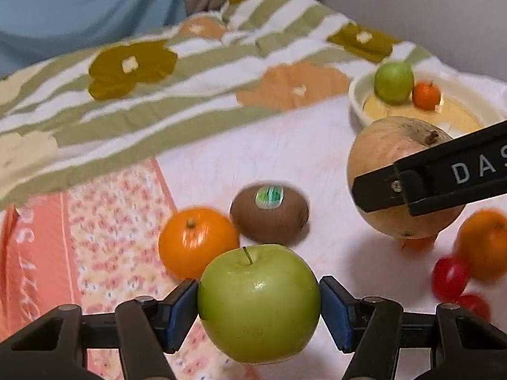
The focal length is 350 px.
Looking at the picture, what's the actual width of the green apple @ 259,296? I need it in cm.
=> 4.8 centimeters
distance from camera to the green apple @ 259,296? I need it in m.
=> 0.125 meters
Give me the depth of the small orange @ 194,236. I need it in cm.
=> 24.2 centimeters
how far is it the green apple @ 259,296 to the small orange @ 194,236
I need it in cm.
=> 12.6 centimeters
